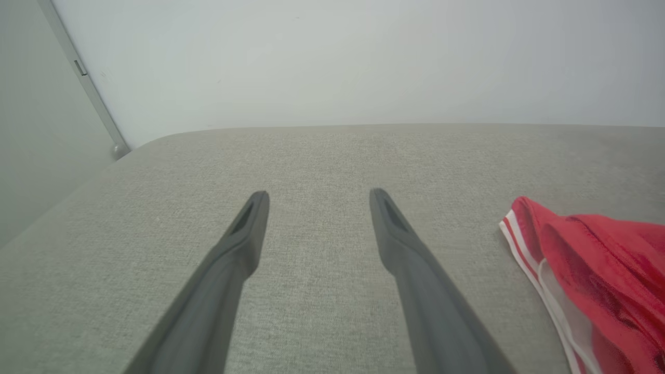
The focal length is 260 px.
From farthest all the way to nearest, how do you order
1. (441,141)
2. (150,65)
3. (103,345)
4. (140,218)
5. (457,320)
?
(150,65) → (441,141) → (140,218) → (103,345) → (457,320)

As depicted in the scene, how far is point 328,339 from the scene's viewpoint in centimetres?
15.8

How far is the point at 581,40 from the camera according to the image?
48.6 cm

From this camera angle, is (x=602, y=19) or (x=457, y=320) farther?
(x=602, y=19)

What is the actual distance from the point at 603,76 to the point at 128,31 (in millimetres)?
1066

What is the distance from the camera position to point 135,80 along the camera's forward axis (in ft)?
2.029

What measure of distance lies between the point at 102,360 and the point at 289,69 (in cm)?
55.9

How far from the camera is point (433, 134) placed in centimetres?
38.6

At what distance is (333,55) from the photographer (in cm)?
54.6

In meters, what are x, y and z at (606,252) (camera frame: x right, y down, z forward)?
(0.161, 0.043, 0.140)

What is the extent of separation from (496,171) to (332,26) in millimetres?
425

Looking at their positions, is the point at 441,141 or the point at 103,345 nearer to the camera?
the point at 103,345

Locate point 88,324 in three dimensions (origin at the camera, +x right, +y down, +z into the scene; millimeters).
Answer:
(-177, 106, 172)

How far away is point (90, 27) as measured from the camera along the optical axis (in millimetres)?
553

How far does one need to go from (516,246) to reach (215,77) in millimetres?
654

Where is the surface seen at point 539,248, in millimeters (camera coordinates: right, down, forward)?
(148, 50, 177)

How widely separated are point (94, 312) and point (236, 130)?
0.347 m

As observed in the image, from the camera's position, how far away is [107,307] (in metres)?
0.182

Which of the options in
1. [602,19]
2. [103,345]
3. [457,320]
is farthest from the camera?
[602,19]

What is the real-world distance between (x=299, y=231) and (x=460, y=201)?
6.25 inches

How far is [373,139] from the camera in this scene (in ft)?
1.250

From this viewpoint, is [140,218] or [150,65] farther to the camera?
[150,65]

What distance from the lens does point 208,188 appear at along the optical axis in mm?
292
